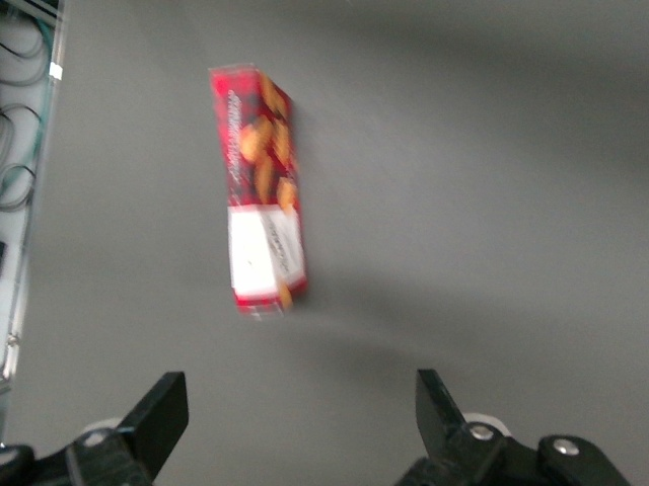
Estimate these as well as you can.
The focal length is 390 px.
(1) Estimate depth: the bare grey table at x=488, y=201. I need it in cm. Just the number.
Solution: 40.7
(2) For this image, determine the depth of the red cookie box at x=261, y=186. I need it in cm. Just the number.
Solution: 35.8
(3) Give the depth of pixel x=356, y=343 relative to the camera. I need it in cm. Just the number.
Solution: 44.3
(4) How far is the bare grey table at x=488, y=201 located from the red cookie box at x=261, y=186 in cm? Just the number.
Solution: 23.3
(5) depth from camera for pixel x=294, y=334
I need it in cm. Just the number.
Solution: 45.3
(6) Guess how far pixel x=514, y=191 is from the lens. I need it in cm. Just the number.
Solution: 40.2
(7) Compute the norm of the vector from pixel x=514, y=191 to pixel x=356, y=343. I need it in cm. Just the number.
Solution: 23.4
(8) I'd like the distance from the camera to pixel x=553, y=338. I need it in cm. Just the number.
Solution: 40.9
